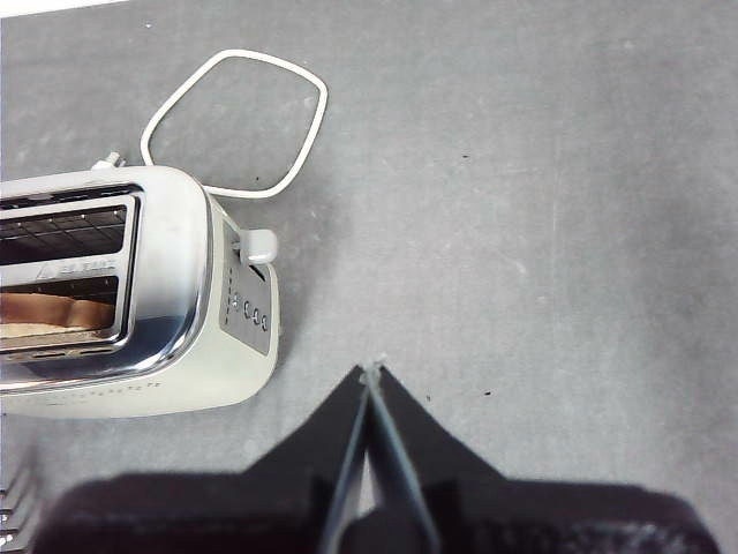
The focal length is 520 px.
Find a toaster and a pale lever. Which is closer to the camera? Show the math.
Toaster: at (173, 336), depth ≈ 32.6 cm
Pale lever: at (257, 246), depth ≈ 38.7 cm
Depths: 32.6 < 38.7
Closer: toaster
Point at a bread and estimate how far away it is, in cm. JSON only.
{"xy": [53, 312], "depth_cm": 30.8}
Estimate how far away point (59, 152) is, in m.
0.610
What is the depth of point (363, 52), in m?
0.610
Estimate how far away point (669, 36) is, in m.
0.567
